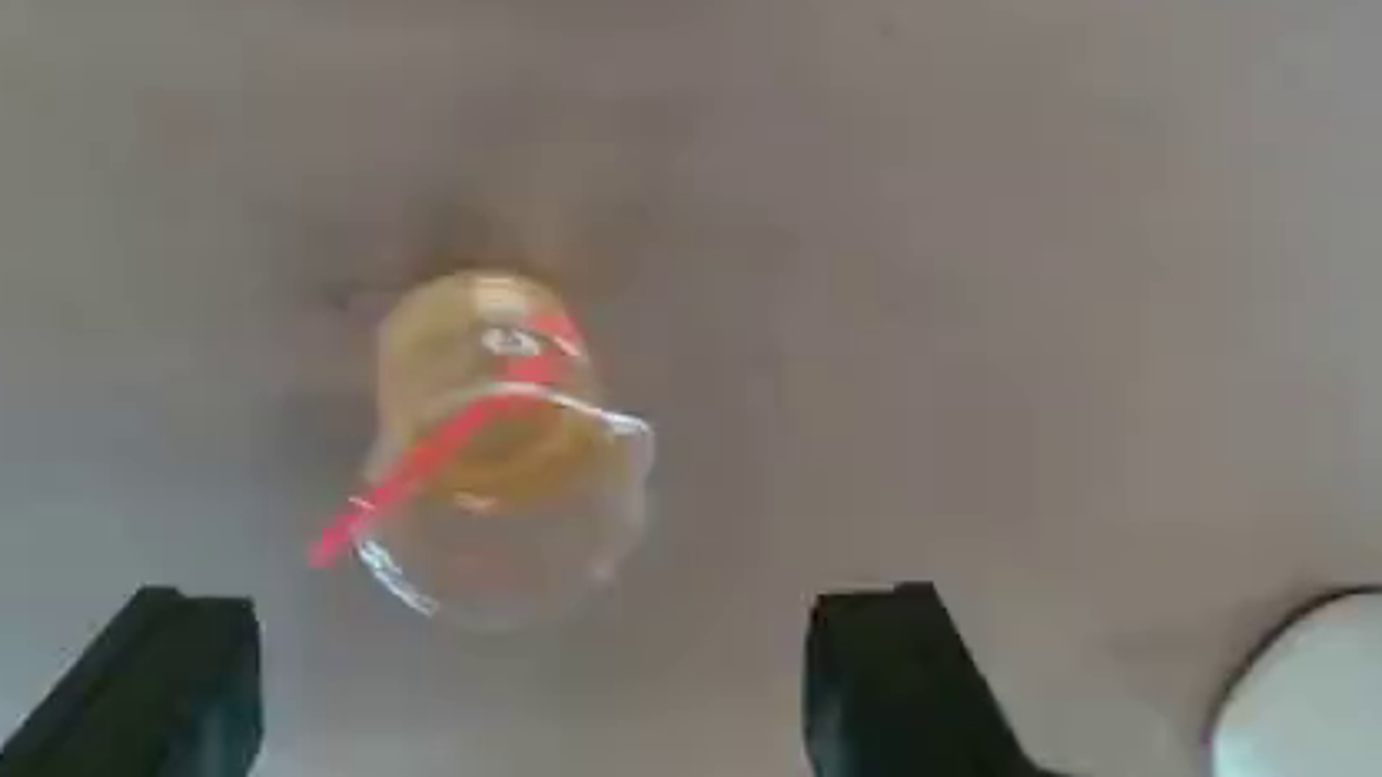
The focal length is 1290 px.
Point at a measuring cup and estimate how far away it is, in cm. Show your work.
Position in the image: (499, 509)
Edge pixels: (453, 620), (554, 293)
Apparent size = sqrt((554 - 453)^2 + (620 - 293)^2) = 342 px
Real size ≈ 10.5 cm
Distance = focal length * real size / apparent size = 1290 * 10.5 / 342 = 39.6 cm
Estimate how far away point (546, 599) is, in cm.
36.8
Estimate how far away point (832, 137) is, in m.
0.431
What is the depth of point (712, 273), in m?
0.442
